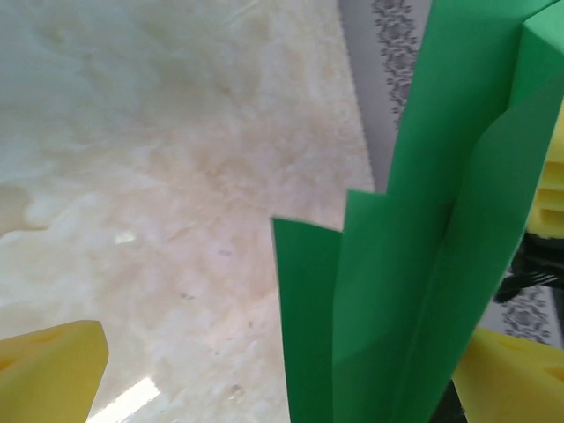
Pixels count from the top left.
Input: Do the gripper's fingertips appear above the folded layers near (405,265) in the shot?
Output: no
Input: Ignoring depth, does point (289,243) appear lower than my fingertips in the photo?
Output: no
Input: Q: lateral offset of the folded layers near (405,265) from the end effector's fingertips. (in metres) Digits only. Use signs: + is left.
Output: -0.04
